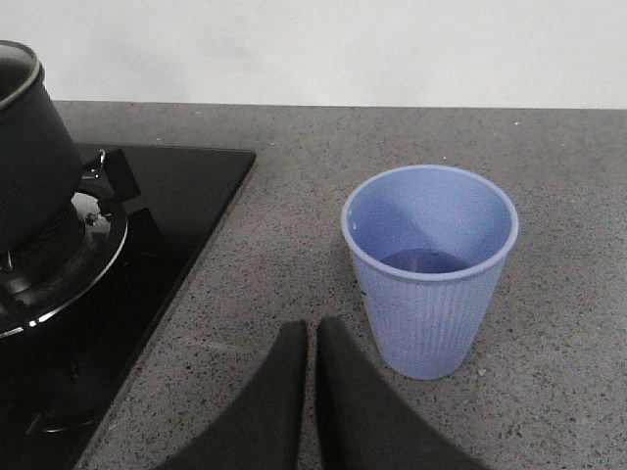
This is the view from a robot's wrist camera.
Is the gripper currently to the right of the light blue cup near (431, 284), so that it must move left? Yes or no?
no
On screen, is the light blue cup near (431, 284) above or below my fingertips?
Above.
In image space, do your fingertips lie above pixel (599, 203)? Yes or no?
No.
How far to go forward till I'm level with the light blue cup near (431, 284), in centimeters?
Approx. 8.1 cm.
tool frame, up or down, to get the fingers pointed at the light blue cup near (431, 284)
Down.
